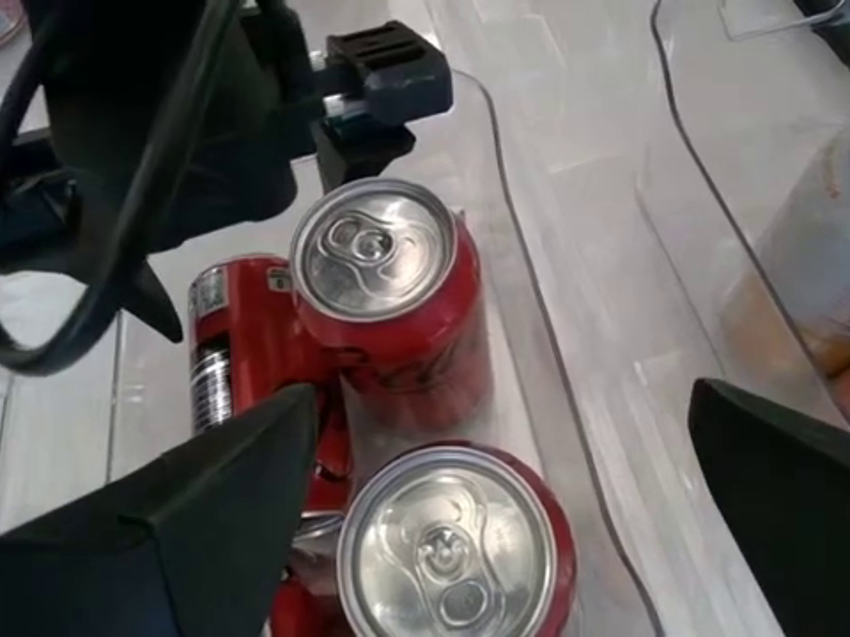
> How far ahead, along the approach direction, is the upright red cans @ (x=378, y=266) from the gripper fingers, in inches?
about 3.5 inches
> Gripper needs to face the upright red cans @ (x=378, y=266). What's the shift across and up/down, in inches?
left 1.5 inches; up 0.2 inches
